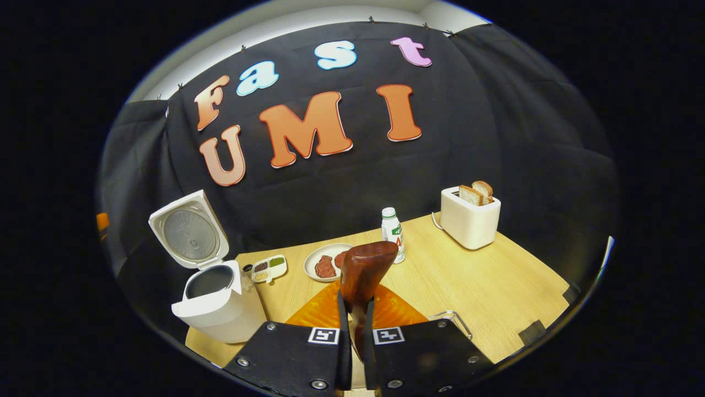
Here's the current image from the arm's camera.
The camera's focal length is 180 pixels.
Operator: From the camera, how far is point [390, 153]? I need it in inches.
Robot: Maybe 28.5 inches.
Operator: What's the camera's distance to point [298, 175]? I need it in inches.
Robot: 28.9 inches, roughly.
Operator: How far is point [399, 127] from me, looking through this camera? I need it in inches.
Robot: The depth is 26.8 inches.
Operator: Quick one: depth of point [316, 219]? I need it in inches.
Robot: Maybe 32.2 inches.
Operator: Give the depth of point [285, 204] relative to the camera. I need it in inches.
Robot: I'd estimate 30.8 inches.
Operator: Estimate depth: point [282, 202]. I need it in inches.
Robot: Approximately 30.6 inches.
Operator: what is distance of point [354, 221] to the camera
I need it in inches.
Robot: About 32.8 inches from the camera.
